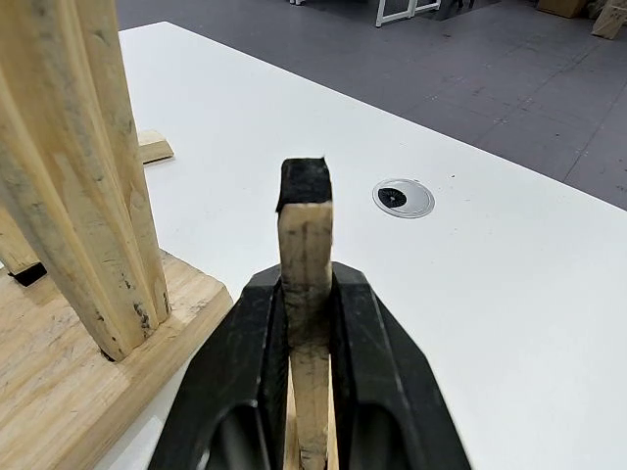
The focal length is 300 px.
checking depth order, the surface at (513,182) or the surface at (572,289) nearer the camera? the surface at (572,289)
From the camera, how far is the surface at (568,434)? 16.9 centimeters
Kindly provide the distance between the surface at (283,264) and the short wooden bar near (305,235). 1.0 centimeters
